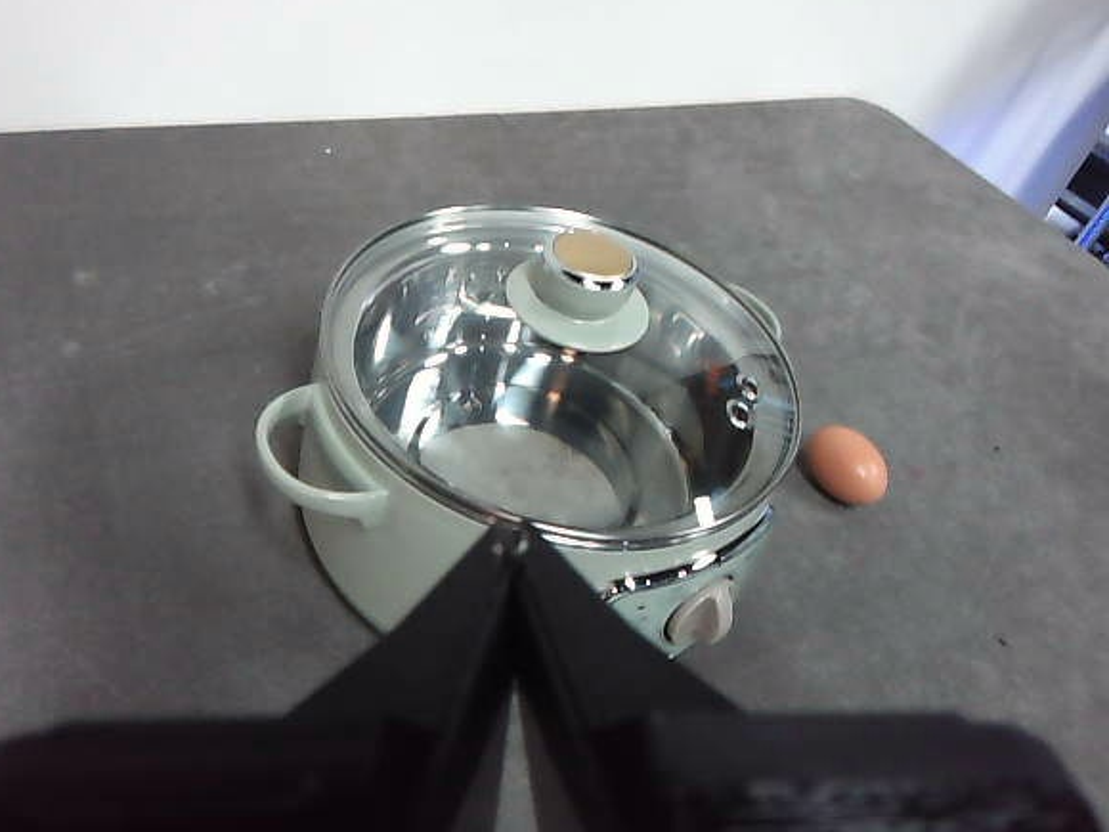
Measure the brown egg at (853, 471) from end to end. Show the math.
Physical size ≈ 5.8 cm
Opposite edges: (814, 432), (880, 498)
Apparent size = √((880 − 814)² + (498 − 432)²) = 93 px
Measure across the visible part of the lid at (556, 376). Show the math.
Physical size ≈ 23.1 cm
Opposite edges: (334, 286), (785, 470)
Apparent size = √((785 − 334)² + (470 − 286)²) = 487 px
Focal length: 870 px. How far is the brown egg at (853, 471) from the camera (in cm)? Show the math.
Depth = focal length × physical size / apparent size = 870 × 5.8 / 93 = 54.3 cm
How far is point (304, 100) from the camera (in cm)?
79.4
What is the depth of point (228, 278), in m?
0.620
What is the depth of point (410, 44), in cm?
80.2
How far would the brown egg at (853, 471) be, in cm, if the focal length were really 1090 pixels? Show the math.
Depth = focal length × physical size / apparent size = 1090 × 5.8 / 93 = 68.0 cm
